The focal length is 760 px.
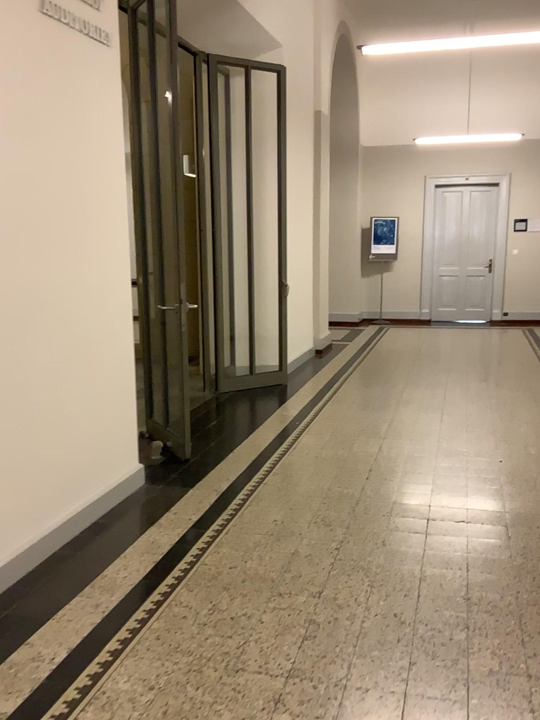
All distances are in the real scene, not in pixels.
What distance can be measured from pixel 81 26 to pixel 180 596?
2.78m

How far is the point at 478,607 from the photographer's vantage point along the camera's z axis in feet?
9.94

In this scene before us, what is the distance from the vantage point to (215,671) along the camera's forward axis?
2.59 meters

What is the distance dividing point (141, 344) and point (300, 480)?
1.27m

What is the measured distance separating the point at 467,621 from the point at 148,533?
1659mm

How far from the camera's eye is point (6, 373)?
3.25 m

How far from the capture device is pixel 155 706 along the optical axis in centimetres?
239

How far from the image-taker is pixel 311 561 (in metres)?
3.48

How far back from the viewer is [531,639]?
9.15ft

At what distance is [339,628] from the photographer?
2.87 m

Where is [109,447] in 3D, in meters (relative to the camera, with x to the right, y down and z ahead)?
(-0.92, 0.50, 4.32)

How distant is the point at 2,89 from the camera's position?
3180 millimetres

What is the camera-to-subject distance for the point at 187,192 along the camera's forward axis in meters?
4.95

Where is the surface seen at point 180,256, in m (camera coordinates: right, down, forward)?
(-0.58, -0.66, 4.89)

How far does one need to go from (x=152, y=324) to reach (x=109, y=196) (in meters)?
0.81

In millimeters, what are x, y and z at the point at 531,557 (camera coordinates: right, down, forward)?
(1213, 919, 3488)

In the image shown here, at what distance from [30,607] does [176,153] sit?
114 inches

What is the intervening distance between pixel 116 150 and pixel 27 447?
5.93 feet
